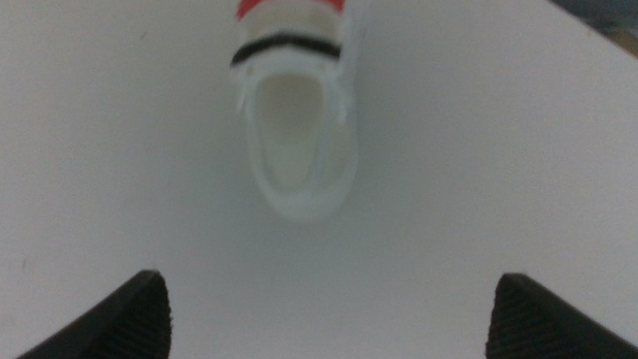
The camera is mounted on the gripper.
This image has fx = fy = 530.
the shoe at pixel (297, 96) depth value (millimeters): 239
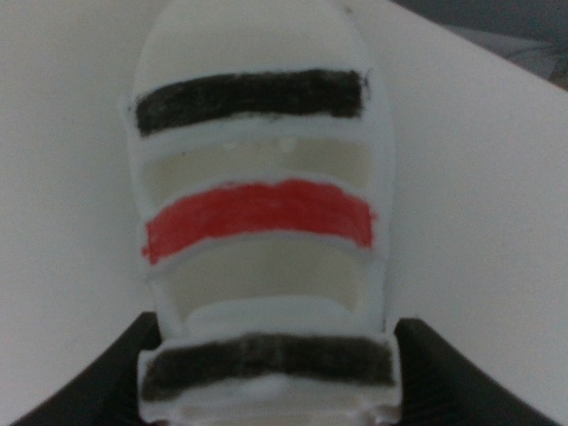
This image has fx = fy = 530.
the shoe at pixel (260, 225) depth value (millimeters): 93
